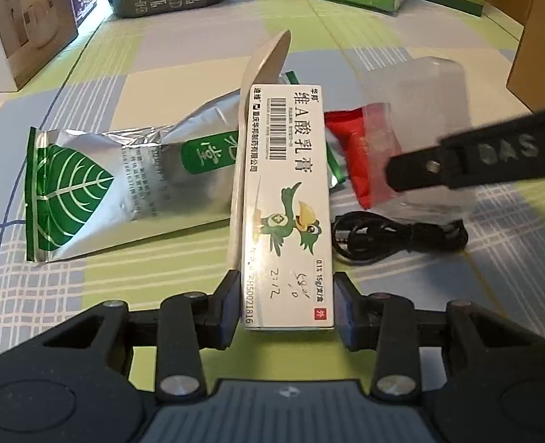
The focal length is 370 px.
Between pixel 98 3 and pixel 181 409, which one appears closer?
pixel 181 409

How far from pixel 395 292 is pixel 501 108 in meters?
0.231

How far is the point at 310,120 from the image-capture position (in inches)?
6.92

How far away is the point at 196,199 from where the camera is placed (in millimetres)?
197

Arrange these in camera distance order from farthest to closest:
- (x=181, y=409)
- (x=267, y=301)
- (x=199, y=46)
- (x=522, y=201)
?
(x=199, y=46)
(x=522, y=201)
(x=267, y=301)
(x=181, y=409)

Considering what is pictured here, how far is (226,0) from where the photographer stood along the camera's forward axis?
437mm

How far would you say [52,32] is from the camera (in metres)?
0.331

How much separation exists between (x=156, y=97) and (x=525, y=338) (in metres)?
0.302

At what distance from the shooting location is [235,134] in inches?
7.89

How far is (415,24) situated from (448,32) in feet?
0.151

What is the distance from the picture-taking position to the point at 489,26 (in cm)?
42.0

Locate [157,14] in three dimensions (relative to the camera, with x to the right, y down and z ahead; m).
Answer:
(-0.154, -0.266, 0.413)

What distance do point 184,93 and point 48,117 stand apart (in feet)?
0.421

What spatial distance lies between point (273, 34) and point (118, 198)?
273mm

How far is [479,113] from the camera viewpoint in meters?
0.279

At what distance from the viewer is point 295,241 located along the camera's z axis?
15.4cm

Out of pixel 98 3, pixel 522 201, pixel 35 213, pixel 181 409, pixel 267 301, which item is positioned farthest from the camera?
pixel 98 3

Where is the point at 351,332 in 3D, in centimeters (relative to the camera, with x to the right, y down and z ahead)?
(2.2, 3.2, 10.1)

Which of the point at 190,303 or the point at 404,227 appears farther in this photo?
the point at 404,227

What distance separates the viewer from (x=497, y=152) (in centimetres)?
9.1

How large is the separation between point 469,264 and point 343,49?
0.255 metres

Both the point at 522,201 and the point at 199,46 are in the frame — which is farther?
the point at 199,46

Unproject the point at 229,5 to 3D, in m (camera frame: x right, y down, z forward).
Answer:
(-0.059, -0.281, 0.425)
